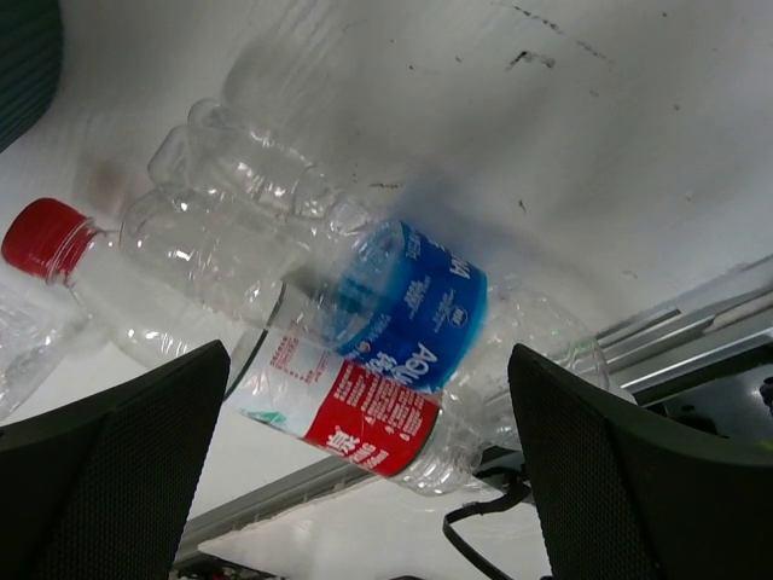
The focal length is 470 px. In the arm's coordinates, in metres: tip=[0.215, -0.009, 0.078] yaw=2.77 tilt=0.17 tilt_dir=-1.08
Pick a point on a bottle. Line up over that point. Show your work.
Bottle: at (294, 386)
Going straight down, the gripper lands at: (375, 311)
Gap right in the image ~ -0.036 m
Gap up in the image ~ -0.049 m
Image right, in the arm's axes = (cos(yaw), sin(yaw)) = (cos(2.77), sin(2.77)) = (-0.932, 0.363)
Image up, in the arm's axes = (-sin(yaw), cos(yaw)) = (-0.363, -0.932)
Move = gap right * image right + gap up * image up = -0.036 * (-0.932, 0.363) + (-0.049) * (-0.363, -0.932) = (0.051, 0.033) m
Goal = tip + move = (0.215, -0.009) + (0.051, 0.033) = (0.266, 0.024) m
Distance to move = sqrt(0.051**2 + 0.033**2) = 0.061 m
Already lined up (within 0.02 m)? 0.061 >= 0.02, so no
